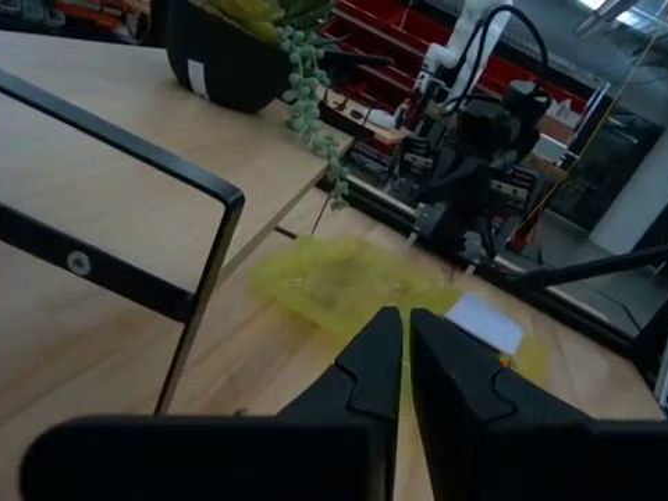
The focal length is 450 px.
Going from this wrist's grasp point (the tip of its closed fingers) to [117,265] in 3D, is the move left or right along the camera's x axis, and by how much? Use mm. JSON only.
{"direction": "left", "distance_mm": 81}

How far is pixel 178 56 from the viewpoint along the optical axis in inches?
12.86

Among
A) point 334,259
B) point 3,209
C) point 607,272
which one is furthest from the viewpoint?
point 607,272

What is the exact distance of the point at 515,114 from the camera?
56.9 centimetres

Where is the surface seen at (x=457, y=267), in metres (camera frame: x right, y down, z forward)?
(0.204, 0.029, 0.731)

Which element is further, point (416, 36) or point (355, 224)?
point (416, 36)

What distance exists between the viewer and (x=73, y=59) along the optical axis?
0.940ft

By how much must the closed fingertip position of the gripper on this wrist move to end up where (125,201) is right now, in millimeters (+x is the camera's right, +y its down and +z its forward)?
(-92, -37, 56)

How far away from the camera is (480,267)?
2.434 ft

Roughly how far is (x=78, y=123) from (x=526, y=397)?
0.121m

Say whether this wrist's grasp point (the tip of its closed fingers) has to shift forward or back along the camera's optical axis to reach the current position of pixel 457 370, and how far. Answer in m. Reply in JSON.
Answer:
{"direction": "back", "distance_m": 0.036}

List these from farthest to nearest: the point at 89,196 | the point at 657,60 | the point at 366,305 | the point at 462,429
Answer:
the point at 657,60 > the point at 366,305 > the point at 89,196 > the point at 462,429

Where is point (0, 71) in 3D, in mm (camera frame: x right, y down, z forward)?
(-86, -47, 124)

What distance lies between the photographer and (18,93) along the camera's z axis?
0.390ft

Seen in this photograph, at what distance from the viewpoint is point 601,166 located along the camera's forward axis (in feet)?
16.032

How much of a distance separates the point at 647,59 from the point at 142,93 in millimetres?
5795

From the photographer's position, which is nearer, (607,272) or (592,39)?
(607,272)

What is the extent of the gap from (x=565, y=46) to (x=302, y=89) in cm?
553.1

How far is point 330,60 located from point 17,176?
0.358m

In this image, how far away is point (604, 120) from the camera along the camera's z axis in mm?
4769

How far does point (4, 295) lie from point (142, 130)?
16.4cm

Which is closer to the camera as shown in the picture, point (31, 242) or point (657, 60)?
point (31, 242)

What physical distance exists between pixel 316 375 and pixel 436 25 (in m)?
5.326

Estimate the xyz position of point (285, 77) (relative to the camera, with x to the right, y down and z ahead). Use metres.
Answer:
(-0.035, -0.130, 0.342)

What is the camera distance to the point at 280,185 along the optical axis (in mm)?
250

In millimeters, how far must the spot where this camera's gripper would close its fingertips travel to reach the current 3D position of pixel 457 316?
368

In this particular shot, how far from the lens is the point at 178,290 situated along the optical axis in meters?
0.135
